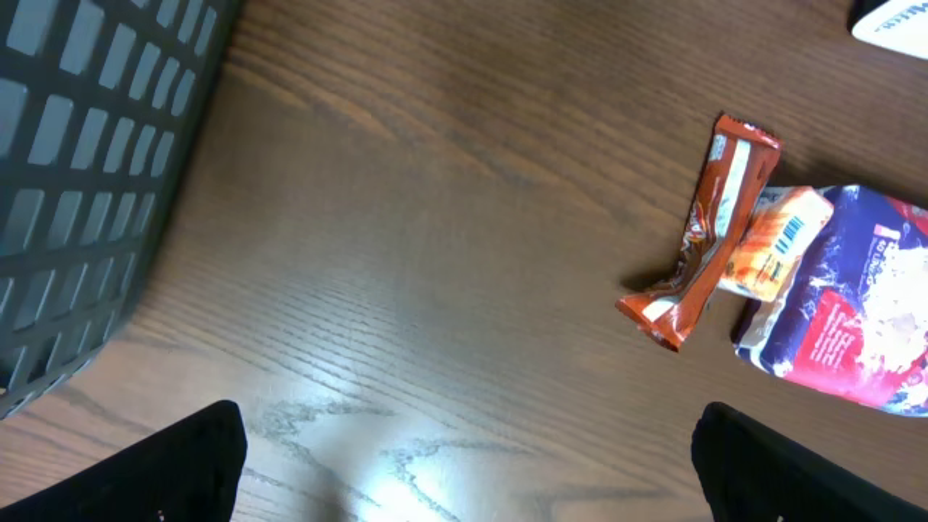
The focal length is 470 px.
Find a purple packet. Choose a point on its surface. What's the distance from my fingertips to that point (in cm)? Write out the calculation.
Where the fingertips would meet: pixel (463, 428), depth ≈ 9.5 cm
Purple packet: pixel (835, 338), depth ≈ 29.8 cm
Forward = object depth - fingertip depth = 29.8 - 9.5 = 20.3 cm
Right of the fingertips ≈ 23.7 cm
Down from the fingertips ≈ 1.5 cm
Straight-line distance = √(forward² + right² + down²) = √(20.3² + 23.7² + 1.5²) = 31.2 cm
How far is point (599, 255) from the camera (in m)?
0.345
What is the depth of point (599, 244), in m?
0.344
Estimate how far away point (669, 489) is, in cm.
36.5
